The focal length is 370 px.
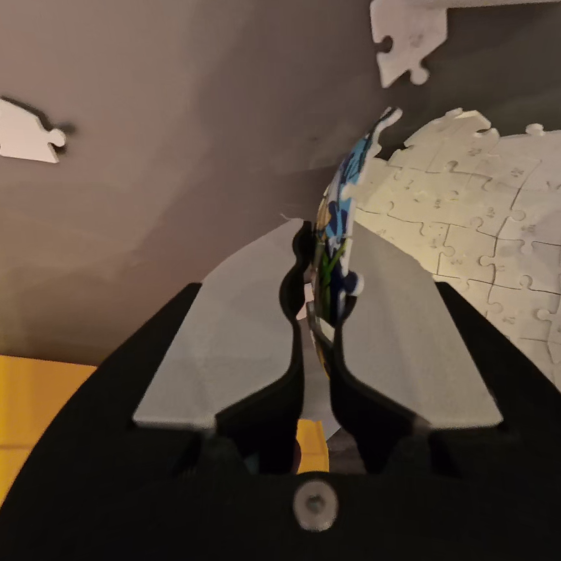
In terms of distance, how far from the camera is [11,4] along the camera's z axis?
0.109 meters

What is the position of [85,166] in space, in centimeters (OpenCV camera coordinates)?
(-7.4, -4.5, 14.8)

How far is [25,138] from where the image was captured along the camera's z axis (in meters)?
0.135

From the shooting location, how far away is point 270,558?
0.156ft

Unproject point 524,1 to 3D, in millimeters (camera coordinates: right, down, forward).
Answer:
(62, -72, 82)

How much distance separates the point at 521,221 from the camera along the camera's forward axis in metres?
0.160

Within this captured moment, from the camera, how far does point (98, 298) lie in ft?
0.660

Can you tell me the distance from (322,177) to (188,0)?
8.1 cm

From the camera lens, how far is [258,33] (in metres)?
0.118

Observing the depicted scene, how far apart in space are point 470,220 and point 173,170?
0.454 feet

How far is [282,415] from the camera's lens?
2.93 inches

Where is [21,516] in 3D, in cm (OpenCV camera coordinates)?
(-3.5, 3.2, 5.9)

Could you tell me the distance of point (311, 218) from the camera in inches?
7.00

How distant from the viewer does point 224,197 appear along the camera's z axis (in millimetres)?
165
